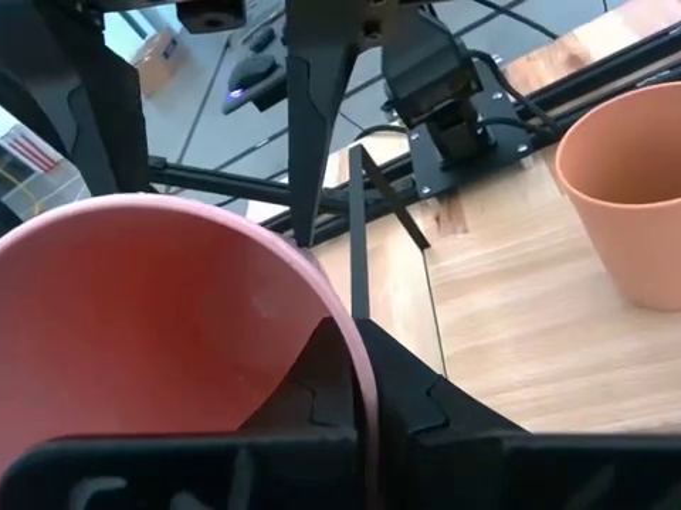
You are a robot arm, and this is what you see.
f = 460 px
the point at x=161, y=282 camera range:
4.6in
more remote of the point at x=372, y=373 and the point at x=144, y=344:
the point at x=144, y=344
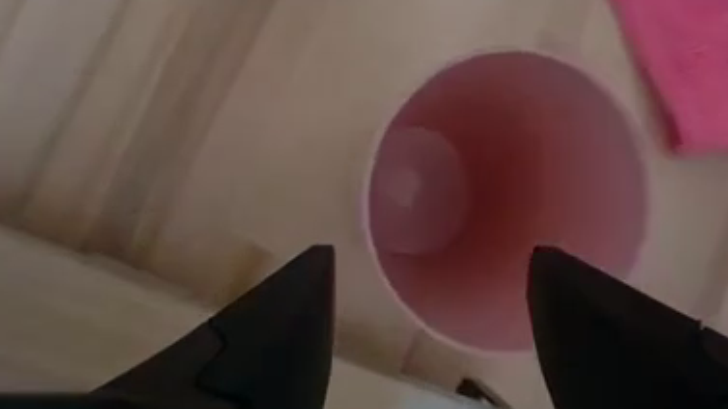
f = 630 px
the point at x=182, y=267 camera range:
9.9in
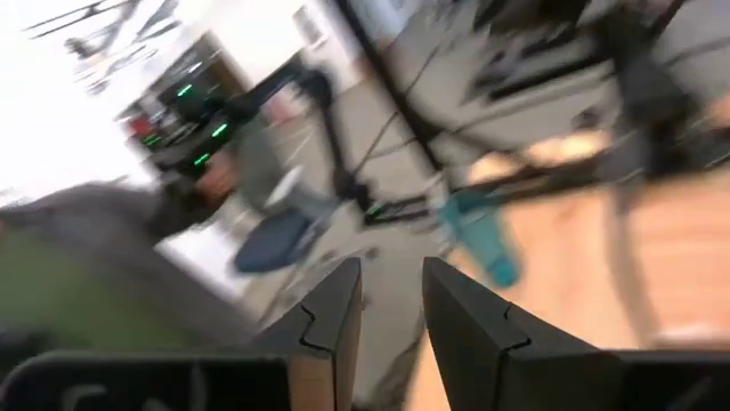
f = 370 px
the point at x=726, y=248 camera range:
16.3in
